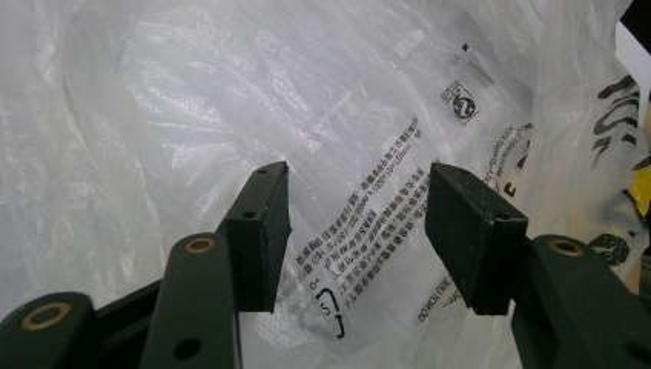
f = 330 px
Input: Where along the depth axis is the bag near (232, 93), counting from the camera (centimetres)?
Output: 13.1 centimetres
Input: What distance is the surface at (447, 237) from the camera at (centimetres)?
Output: 9.5 centimetres
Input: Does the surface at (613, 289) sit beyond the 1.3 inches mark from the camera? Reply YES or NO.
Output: YES
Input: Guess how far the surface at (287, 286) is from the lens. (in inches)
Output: 4.5 inches
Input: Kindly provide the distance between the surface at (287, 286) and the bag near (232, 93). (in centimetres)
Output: 7.6 centimetres
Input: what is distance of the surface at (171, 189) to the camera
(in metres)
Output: 0.108 metres
